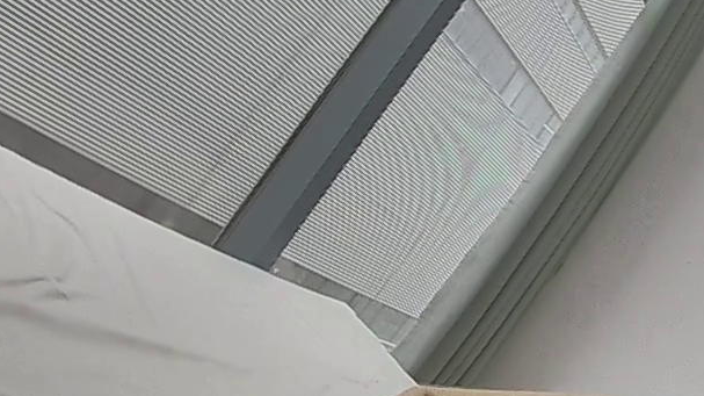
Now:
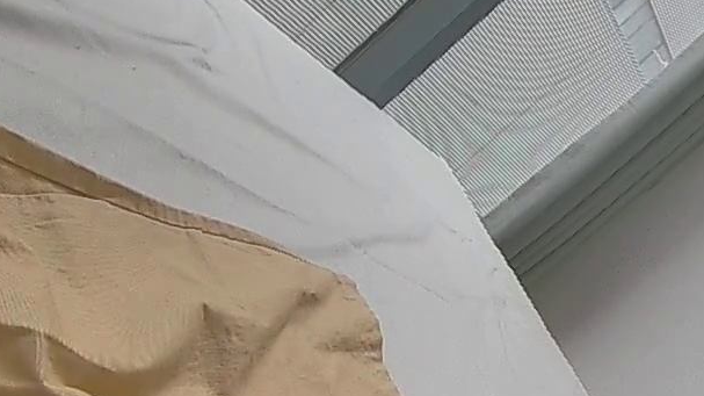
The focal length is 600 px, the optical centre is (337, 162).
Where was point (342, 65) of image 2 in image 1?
[223, 234]
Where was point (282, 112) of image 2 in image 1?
[148, 317]
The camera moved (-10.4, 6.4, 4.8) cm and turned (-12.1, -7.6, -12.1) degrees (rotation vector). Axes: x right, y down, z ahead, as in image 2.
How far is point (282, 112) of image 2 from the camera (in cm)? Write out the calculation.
In image 1: (148, 317)
Lens distortion: too large to triangulate
Depth ≈ 83.8 cm
